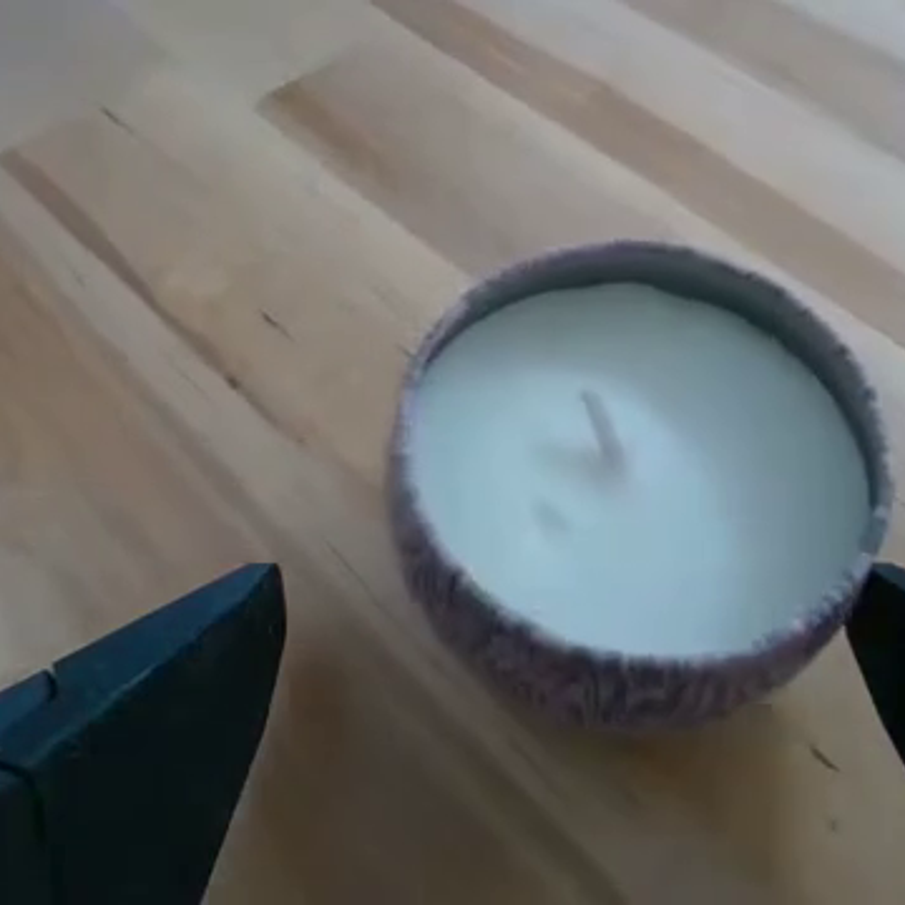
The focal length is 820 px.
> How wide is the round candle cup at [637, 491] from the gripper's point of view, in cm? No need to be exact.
Approx. 6 centimetres.
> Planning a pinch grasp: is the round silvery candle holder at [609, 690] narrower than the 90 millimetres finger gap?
Yes.
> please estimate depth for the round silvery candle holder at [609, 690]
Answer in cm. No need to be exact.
Approx. 9 centimetres.
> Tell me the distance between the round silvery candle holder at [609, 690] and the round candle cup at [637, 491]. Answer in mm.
Approx. 24 millimetres.
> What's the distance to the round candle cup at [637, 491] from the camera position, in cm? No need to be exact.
Approx. 10 centimetres.
